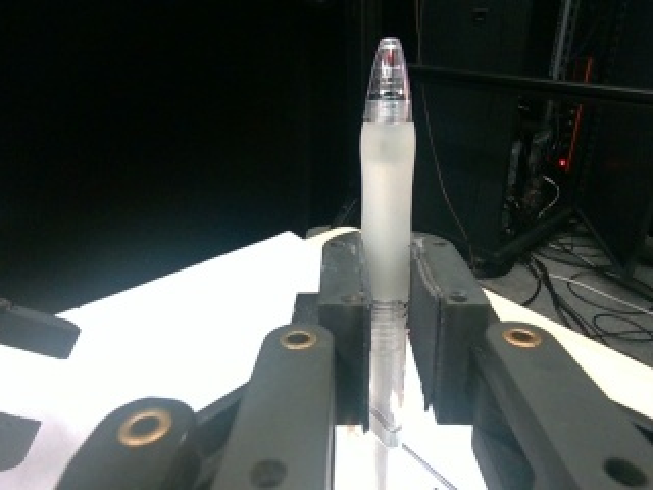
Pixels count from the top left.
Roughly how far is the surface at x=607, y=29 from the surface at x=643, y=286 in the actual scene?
The surface at x=643, y=286 lies at a distance from the surface at x=607, y=29 of about 0.93 m.
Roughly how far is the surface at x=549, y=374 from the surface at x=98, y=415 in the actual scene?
The surface at x=98, y=415 lies at a distance from the surface at x=549, y=374 of about 0.34 m.
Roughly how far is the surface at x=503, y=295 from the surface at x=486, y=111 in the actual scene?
The surface at x=486, y=111 lies at a distance from the surface at x=503, y=295 of about 0.59 m.
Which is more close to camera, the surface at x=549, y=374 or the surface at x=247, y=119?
Looking at the surface at x=549, y=374 and the surface at x=247, y=119, the camera sits closer to the surface at x=549, y=374.
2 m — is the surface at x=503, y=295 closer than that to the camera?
yep
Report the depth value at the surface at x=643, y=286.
In this image, the depth of the surface at x=643, y=286 is roughly 1.44 m.
